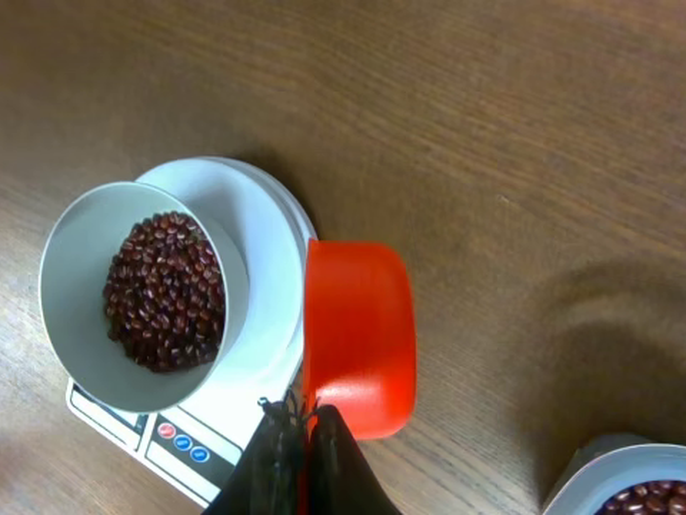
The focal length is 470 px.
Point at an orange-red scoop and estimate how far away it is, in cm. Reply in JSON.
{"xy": [360, 324], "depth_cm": 10.8}
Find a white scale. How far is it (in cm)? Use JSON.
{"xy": [186, 441], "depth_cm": 31.1}
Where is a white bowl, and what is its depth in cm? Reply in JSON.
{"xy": [93, 226], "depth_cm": 26.5}
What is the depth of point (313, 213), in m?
0.293
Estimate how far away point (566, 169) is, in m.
0.246
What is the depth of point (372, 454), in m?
0.290
